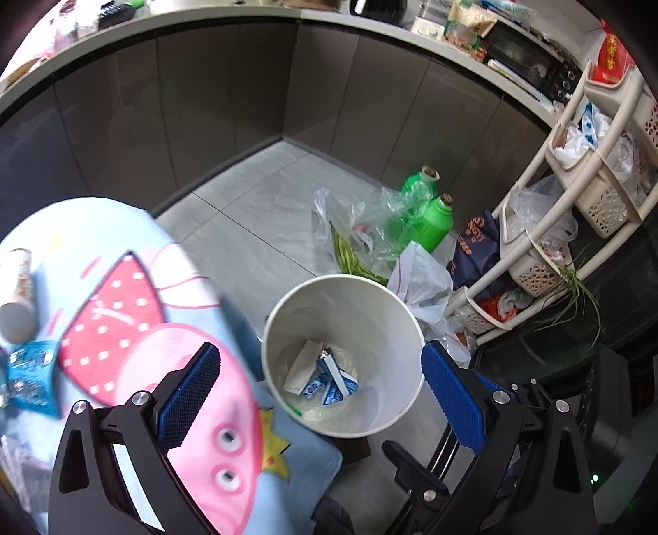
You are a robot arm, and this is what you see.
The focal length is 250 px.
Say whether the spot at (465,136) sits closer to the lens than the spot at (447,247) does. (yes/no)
yes
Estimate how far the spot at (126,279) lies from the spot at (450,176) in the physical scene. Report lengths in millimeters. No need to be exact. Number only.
1119
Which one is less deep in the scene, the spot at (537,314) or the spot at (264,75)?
spot at (537,314)
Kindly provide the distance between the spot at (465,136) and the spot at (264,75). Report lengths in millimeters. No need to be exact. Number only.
877
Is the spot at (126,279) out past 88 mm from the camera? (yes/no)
yes
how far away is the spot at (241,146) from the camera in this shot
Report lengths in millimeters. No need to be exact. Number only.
1055
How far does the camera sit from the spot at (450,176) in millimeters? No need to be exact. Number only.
918
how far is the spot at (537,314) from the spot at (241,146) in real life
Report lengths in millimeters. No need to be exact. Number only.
1376
